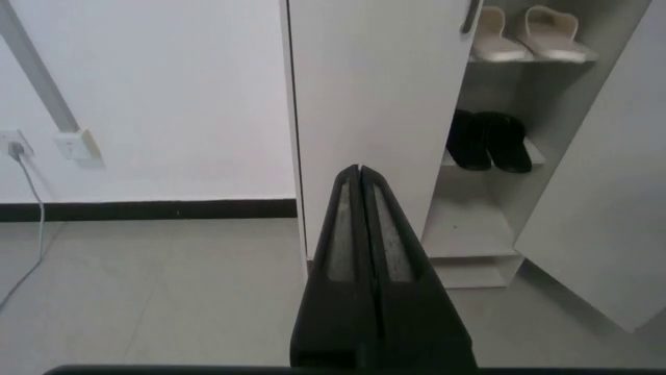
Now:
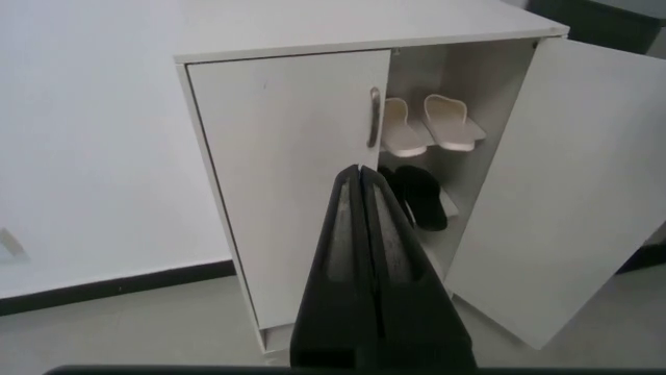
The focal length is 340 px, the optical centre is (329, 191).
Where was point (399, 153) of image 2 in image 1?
[492, 57]
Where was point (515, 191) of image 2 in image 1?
[632, 118]
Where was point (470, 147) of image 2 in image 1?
[582, 58]
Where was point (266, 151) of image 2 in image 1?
[351, 19]
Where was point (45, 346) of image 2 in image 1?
[107, 252]
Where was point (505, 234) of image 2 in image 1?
[607, 178]
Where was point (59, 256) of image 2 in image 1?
[129, 167]
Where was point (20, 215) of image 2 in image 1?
[102, 116]
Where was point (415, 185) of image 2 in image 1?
[496, 129]
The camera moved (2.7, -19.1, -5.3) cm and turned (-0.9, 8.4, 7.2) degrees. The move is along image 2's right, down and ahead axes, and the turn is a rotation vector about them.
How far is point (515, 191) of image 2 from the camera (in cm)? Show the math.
In image 1: (632, 118)
Lens distortion: too large to triangulate
Depth by eye ≈ 68.8 cm
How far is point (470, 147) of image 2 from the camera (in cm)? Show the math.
In image 1: (582, 58)
Lens distortion: small
With the camera's turn undone = (582, 58) rotated by (0.9, -8.4, -7.2) degrees = (496, 38)
Parallax in y = 38 − 147 = -109 px
Pixels from centre = 38 − 191 = -153 px
Depth = (focal length × move down − pixels from centre × move ahead) / parallax = (340 × (-19.1) − (-153) × (-5.3)) / (-109) = (-6494 − 810.9) / (-109) = -7304.9 / (-109) = 67.0 cm
